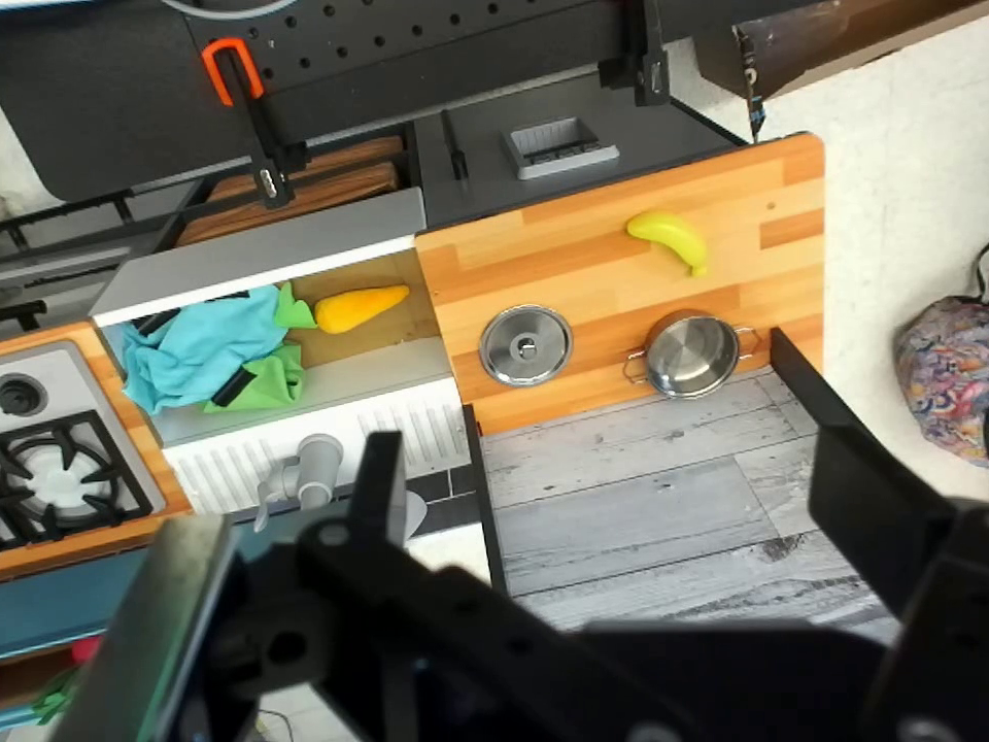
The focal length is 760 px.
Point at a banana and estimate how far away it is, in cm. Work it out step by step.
Position in the image: (660, 228)
Endpoints: (637, 214), (706, 259)
Apparent size = √((706 - 637)² + (259 - 214)²) = 82 px
True size ≈ 8.2 cm
Depth = focal length · true size / apparent size = 760 · 8.2 / 82 = 76.0 cm
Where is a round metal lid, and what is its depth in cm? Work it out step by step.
Position in the image: (527, 333)
Endpoints: (480, 345), (571, 345)
Apparent size = 571 - 480 = 91 px
True size ≈ 9.7 cm
Depth = focal length · true size / apparent size = 760 · 9.7 / 91 = 81.0 cm
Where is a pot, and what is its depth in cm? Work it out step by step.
Position in the image: (692, 353)
Endpoints: (678, 397), (704, 314)
Apparent size = √((704 - 678)² + (397 - 314)²) = 87 px
True size ≈ 9.9 cm
Depth = focal length · true size / apparent size = 760 · 9.9 / 87 = 86.5 cm
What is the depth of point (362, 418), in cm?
84.7
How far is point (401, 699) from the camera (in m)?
0.097
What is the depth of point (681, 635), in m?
0.095
